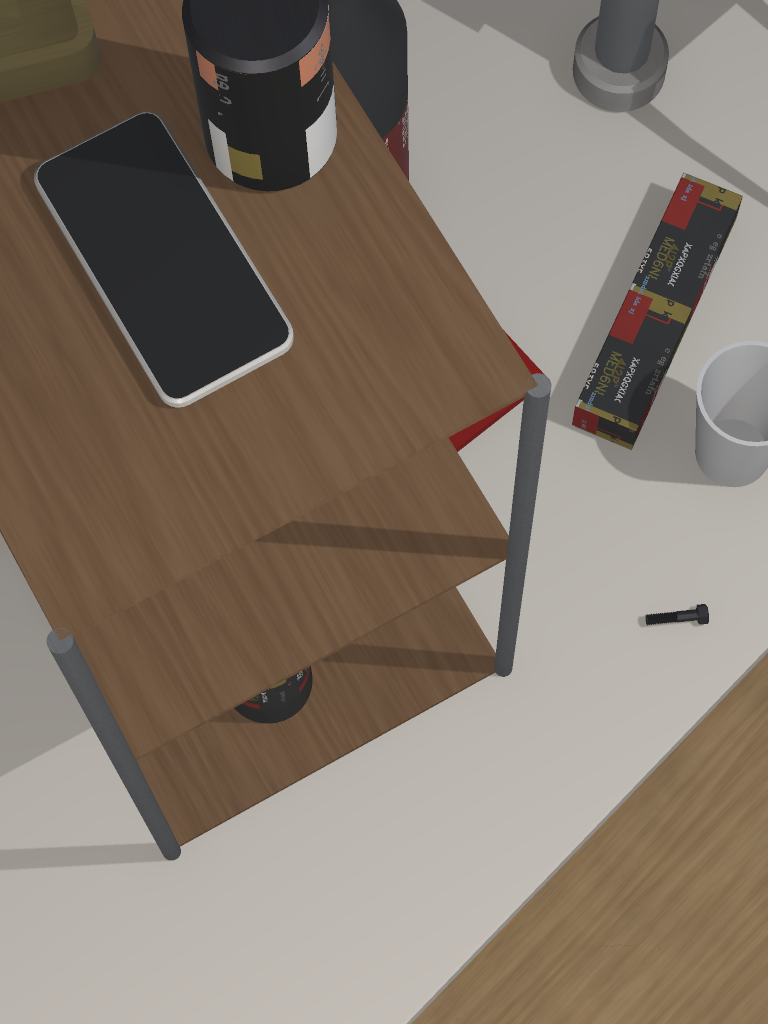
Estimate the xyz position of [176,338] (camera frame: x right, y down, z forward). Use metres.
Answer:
(-0.099, -0.083, 1.111)

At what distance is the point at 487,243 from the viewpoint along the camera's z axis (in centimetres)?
169.3

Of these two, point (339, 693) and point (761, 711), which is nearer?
point (339, 693)

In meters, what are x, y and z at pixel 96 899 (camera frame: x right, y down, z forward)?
(-0.191, 0.257, 1.539)

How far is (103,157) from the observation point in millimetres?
1144

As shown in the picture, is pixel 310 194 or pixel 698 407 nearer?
pixel 310 194

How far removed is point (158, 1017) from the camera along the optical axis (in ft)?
4.963

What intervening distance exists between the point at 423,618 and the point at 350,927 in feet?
0.711

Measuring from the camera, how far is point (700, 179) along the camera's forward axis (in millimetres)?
1665

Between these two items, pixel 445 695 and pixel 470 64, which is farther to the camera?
pixel 470 64

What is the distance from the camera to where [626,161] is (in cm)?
171.4

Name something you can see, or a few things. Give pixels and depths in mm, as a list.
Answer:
- phone [163,259]: 1125 mm
- cup [734,413]: 1632 mm

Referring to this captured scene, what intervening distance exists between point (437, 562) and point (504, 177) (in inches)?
18.22

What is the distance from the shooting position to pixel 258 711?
154.1 centimetres

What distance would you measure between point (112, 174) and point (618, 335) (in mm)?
571

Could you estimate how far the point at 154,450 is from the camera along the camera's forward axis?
1101 millimetres

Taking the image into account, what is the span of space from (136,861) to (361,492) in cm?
34.4

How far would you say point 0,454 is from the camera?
43.37 inches
